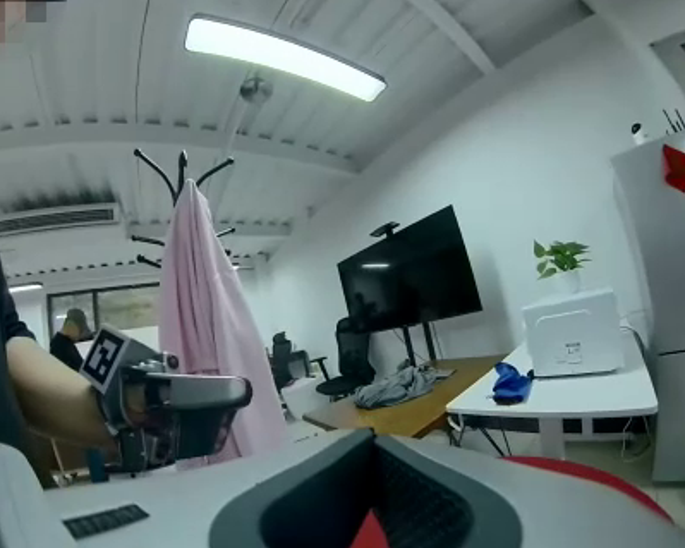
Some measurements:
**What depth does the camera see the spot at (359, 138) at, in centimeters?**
251.0 centimeters

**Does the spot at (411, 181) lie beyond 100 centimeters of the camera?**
yep

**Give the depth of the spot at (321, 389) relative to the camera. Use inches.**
99.2 inches

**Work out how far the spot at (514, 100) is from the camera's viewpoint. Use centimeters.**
145.0 centimeters

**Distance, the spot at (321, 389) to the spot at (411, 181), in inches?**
87.6 inches

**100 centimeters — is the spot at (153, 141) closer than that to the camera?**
nope

